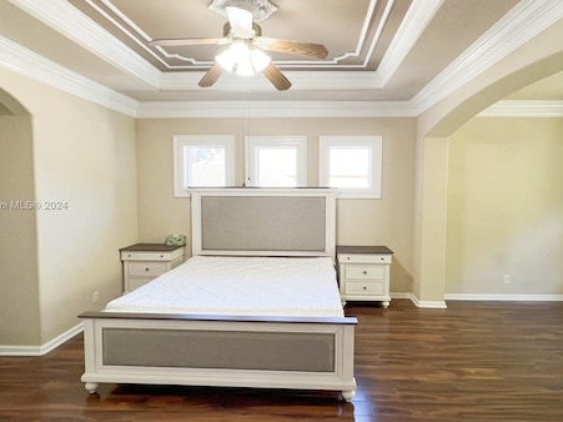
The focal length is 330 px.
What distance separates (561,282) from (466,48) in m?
3.65

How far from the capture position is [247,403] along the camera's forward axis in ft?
7.87

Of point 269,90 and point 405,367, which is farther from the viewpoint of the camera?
point 269,90

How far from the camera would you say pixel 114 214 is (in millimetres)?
4280

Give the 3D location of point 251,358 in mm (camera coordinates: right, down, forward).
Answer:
(-204, 1069, 2424)

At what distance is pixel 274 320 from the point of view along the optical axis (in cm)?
235

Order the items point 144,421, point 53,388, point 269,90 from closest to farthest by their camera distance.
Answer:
point 144,421 → point 53,388 → point 269,90

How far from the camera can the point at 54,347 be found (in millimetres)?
3344

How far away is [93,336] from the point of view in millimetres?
2541

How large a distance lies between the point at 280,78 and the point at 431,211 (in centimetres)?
258

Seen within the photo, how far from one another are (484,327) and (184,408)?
10.3 ft

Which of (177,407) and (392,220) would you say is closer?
(177,407)

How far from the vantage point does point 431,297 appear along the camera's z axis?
409 cm

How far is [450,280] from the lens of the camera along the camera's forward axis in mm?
4346

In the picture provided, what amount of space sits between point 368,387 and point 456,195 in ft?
9.52

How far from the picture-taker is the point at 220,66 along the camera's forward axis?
2.47 meters

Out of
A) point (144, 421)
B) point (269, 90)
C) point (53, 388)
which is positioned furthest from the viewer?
point (269, 90)

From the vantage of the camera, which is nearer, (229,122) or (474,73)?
(474,73)

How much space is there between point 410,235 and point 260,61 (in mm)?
3189

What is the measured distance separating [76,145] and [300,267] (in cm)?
271

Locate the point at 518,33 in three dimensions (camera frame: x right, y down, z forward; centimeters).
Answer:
(153, -114, 197)

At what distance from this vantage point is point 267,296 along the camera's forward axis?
2776 millimetres

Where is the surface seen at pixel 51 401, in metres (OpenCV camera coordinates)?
(-1.64, 1.37, 2.54)
